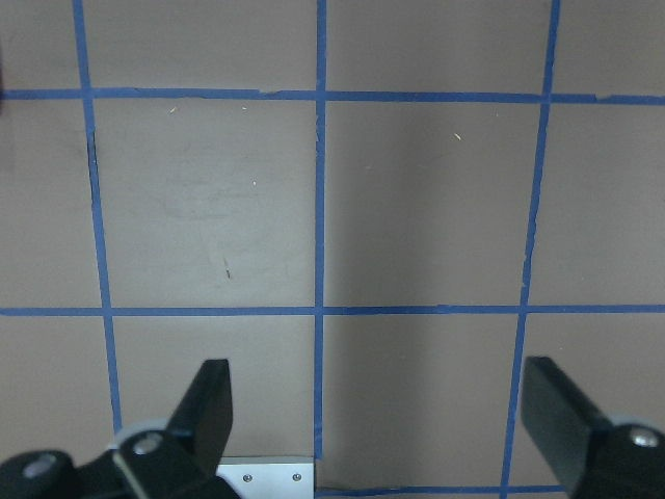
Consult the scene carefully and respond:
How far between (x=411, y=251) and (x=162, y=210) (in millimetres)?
278

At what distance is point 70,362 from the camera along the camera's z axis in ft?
1.801

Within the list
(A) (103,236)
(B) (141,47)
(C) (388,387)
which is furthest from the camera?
(C) (388,387)

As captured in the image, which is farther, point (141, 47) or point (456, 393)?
point (456, 393)

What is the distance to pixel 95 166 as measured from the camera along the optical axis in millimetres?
512

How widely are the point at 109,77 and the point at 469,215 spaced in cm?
41.0

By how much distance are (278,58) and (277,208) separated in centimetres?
15.6

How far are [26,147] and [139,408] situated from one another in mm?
314

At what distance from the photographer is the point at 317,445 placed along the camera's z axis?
581mm

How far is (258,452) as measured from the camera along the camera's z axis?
22.86 inches

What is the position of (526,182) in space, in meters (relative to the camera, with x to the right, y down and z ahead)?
(0.212, -0.077, 0.536)

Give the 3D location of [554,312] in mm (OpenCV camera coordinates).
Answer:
(256, 71, 562)

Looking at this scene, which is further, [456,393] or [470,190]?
[456,393]

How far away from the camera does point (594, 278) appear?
0.558 metres

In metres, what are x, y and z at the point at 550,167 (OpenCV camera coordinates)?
(0.238, -0.093, 0.534)

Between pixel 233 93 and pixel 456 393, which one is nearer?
pixel 233 93

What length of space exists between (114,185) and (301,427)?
34.8 centimetres

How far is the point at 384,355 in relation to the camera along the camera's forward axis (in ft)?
1.847

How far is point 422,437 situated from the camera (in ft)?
1.913

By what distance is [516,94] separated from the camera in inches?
20.45

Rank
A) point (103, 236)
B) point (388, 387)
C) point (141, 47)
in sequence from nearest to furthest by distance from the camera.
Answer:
point (141, 47) < point (103, 236) < point (388, 387)

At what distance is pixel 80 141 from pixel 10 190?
0.093m

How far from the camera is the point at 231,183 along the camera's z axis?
0.522m
